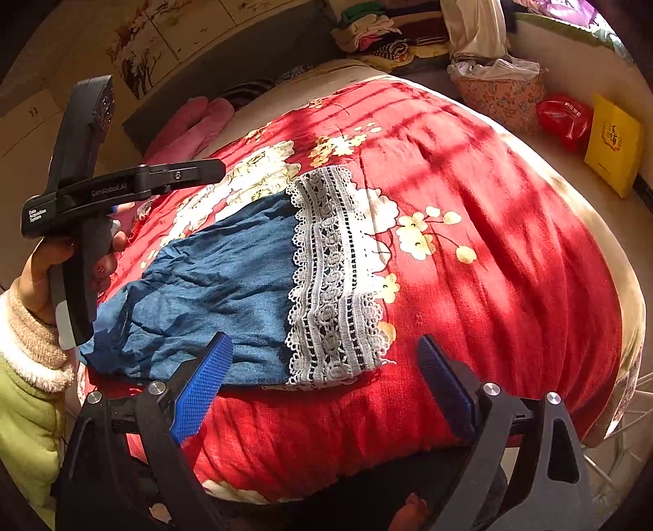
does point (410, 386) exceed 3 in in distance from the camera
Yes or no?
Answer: yes
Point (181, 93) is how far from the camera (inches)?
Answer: It's about 58.4 in away.
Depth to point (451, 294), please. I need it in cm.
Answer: 15.4 cm, roughly.
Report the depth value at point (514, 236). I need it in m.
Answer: Looks like 0.149 m.
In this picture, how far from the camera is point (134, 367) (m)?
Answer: It's roughly 0.222 m from the lens.
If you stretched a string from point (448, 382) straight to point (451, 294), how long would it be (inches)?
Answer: approx 3.6 in
